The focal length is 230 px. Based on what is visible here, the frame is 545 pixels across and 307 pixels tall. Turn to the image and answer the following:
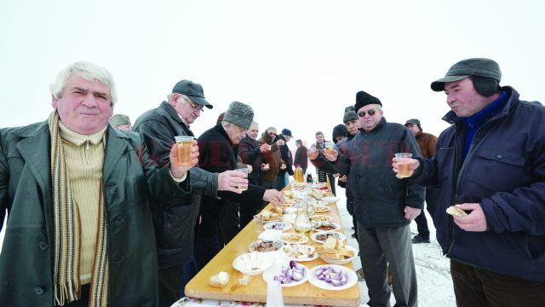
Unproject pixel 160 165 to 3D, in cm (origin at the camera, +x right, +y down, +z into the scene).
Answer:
(-98, 10, 205)

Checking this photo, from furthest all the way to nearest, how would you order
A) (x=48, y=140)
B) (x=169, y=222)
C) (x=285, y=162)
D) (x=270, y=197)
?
(x=285, y=162)
(x=270, y=197)
(x=169, y=222)
(x=48, y=140)

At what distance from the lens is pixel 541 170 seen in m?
1.44

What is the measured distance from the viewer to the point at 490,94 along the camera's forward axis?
1.69m

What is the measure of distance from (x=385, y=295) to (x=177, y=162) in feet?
9.19

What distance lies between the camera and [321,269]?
5.36 ft

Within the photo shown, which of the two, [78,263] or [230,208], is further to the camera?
[230,208]

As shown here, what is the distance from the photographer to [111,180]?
4.80 ft

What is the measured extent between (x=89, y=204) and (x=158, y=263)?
0.89 m

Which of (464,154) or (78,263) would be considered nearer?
(78,263)

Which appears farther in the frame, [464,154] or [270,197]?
[270,197]

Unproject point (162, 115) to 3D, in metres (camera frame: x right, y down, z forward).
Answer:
(-1.09, -0.37, 2.30)

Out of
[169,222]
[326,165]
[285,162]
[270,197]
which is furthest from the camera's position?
[285,162]

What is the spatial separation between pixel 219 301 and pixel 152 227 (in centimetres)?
69

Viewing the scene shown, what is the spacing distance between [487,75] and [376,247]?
2.13 metres

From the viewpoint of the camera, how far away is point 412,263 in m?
2.77

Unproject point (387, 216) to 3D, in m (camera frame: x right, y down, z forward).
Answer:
(1.33, 0.73, 2.70)

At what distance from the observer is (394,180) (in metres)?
2.74

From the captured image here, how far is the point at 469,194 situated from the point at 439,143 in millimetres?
654

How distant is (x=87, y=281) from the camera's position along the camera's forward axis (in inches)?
55.8

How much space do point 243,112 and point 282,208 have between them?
1.56 m

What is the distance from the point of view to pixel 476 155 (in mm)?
1672

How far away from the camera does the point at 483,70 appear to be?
168 cm
